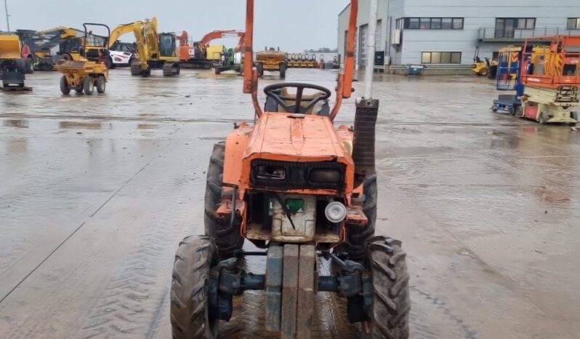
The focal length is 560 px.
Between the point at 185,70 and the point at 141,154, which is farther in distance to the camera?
the point at 185,70

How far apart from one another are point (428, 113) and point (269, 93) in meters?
13.4

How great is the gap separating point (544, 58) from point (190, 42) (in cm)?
3466

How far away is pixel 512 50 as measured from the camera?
1903 cm

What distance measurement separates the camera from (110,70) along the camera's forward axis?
138ft

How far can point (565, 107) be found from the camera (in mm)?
14539

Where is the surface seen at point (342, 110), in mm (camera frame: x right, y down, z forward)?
(1626, -1805, 17406)

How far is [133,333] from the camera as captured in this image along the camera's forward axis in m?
3.65

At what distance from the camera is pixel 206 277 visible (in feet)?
9.93

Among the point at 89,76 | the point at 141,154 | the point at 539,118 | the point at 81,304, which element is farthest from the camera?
the point at 89,76

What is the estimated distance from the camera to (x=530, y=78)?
51.0 feet

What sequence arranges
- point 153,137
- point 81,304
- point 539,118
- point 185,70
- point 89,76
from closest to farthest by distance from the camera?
point 81,304
point 153,137
point 539,118
point 89,76
point 185,70

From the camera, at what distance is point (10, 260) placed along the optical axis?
4777 mm

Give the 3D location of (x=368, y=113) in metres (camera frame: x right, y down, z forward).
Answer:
(0.44, -0.31, 3.16)

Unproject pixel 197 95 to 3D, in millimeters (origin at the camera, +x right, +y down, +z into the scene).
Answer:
(-3493, -2781, 21266)

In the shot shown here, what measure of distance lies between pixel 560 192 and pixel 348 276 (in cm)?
555

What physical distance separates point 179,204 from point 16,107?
1196 centimetres

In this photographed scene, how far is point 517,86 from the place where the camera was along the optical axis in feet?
55.2

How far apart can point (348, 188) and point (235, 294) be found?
877 mm

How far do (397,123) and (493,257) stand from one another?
9.73 m

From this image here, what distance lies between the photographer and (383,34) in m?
52.4

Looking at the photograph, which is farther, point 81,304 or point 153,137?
point 153,137

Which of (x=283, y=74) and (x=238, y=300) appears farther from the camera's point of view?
(x=283, y=74)
